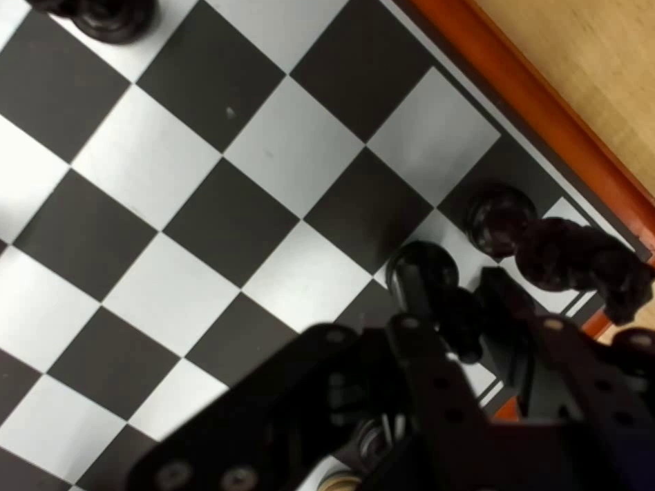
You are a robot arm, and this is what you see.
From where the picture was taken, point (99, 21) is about 6.6 inches away.
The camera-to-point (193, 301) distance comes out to 8.4 inches.
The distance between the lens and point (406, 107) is 7.7 inches.
